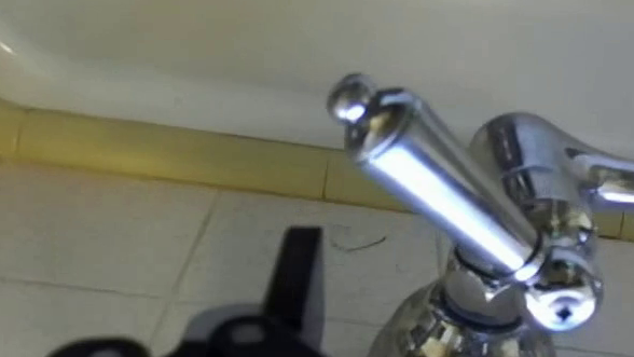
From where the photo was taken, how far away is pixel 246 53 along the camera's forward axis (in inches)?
17.75

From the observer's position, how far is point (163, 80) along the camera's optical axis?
0.405 metres

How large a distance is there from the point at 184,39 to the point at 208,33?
0.016 m

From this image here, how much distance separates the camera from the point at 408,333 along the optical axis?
27.4 cm

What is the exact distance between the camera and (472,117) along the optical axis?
1.434 feet

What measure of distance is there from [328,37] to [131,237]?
0.623 feet

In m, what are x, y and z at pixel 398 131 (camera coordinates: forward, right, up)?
(0.163, 0.017, 0.010)

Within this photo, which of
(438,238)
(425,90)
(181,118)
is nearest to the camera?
(438,238)

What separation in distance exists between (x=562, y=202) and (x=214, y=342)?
0.119 metres

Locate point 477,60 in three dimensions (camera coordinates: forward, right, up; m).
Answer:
(0.478, 0.099, 0.072)

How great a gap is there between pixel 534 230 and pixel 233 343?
10.5 centimetres

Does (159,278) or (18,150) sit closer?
(159,278)

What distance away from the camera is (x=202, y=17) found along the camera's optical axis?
0.477m

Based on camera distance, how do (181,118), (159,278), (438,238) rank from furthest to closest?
(181,118) → (438,238) → (159,278)

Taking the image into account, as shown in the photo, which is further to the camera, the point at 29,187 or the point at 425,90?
the point at 425,90

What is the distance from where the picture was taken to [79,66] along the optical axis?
1.338 feet

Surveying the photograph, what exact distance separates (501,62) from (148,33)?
0.210 m

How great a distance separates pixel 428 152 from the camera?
0.549 ft

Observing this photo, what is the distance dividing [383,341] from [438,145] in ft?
0.445

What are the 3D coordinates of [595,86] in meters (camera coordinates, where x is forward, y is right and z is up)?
(0.467, 0.169, 0.056)

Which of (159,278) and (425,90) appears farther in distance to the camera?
(425,90)

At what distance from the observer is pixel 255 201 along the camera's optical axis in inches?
15.30

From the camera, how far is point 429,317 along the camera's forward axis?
268mm
